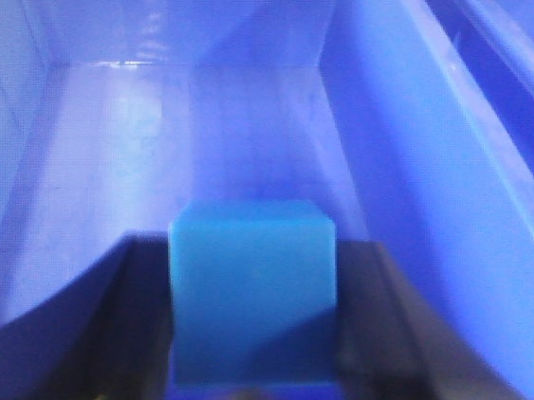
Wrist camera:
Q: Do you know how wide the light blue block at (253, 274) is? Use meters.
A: 0.033 m
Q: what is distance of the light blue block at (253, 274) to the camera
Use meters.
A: 0.093 m
